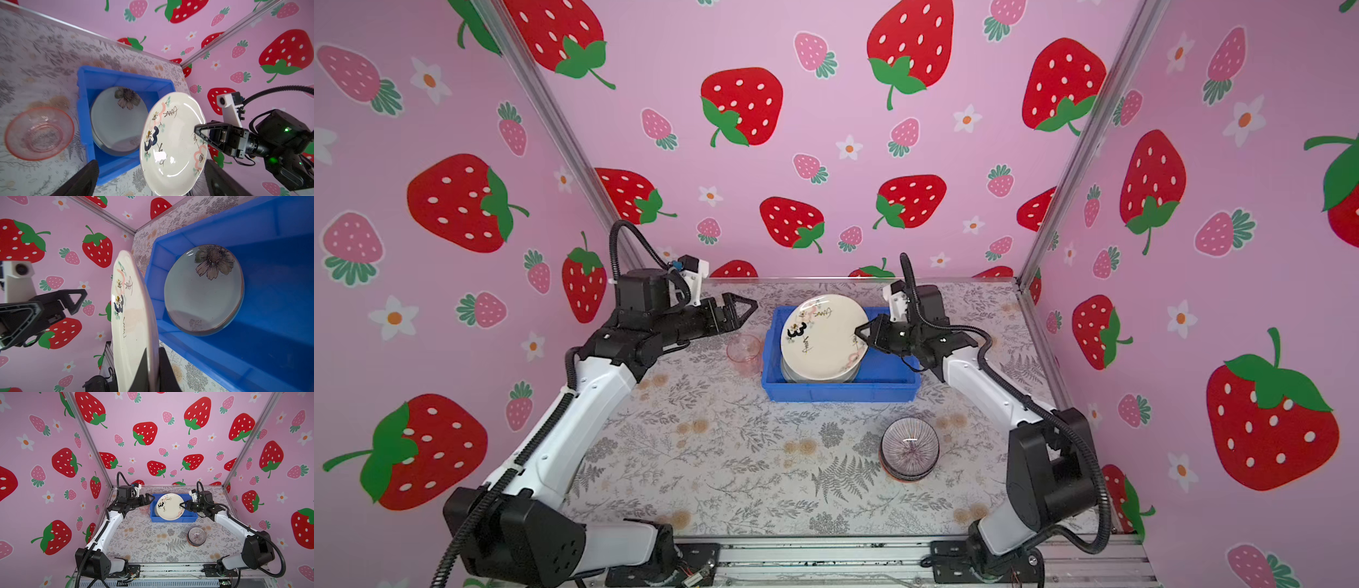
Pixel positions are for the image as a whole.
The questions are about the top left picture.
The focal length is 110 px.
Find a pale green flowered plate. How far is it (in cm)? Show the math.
Pixel: (117, 122)
Edges: (107, 153), (126, 87)
Apparent size = √((126 − 107)² + (153 − 87)²) = 69 px
Actual size ≈ 20.2 cm
Distance from the camera = focal length × actual size / apparent size = 110 × 20.2 / 69 = 32.2 cm
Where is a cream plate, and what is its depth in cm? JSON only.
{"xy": [171, 143], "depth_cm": 23.5}
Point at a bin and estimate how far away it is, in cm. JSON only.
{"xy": [85, 101], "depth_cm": 23.6}
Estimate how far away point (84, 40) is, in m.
0.385
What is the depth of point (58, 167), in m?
0.251
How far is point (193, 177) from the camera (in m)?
0.246
